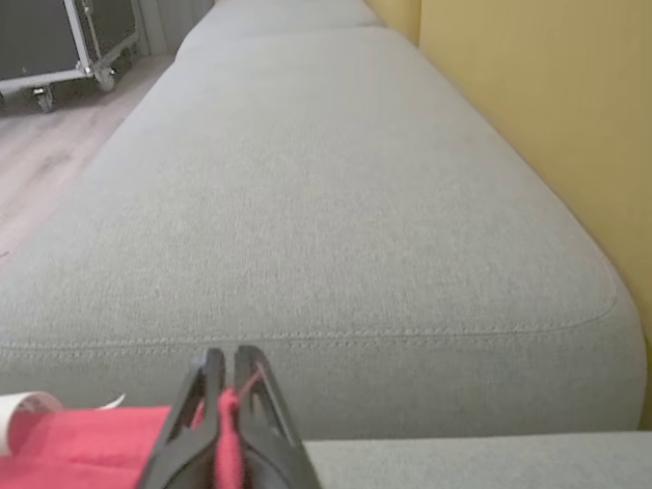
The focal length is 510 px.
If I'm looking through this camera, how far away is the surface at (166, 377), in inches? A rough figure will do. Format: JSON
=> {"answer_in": 14}
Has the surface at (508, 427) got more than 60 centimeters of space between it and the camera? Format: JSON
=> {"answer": false}
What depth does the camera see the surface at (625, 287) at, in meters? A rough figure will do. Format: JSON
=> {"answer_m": 0.44}
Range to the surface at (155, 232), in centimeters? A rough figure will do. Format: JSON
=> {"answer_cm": 45}
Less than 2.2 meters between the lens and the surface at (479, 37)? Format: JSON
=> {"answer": true}
